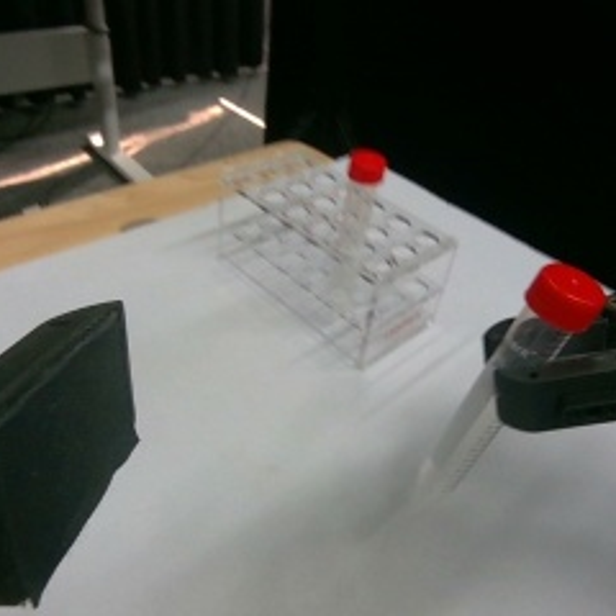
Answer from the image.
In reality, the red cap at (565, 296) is 20 mm wide.
